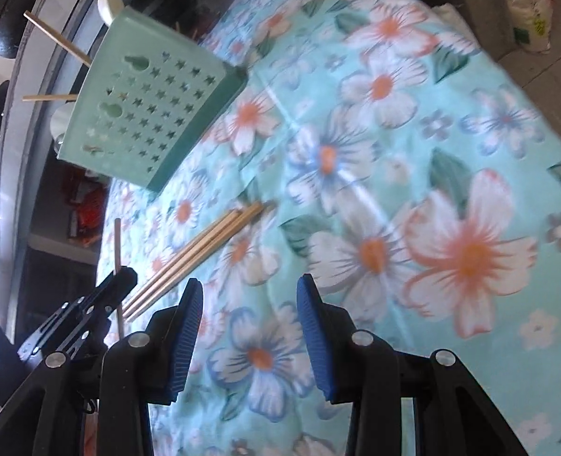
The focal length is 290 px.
Is the distance from the camera to the point at (306, 279) smaller than the distance from the camera to the point at (313, 137)? Answer yes or no.
yes

How distant is the point at (100, 161) from the point at (162, 229)?
111 millimeters

Determine whether the point at (473, 291) is positioned at a distance of less than 50 millimeters from the camera. Answer yes or no.
no

Is the point at (344, 324) more distant from the camera than 50 millimeters? Answer yes or no.
yes

Could you estimate how far the point at (162, 229) is from the camera?
291 millimeters

Which one is more distant from the lens: the point at (203, 355) or the point at (100, 161)?
the point at (100, 161)

Could you work out the distance between the point at (313, 137) and the point at (203, 355)?
169 millimeters

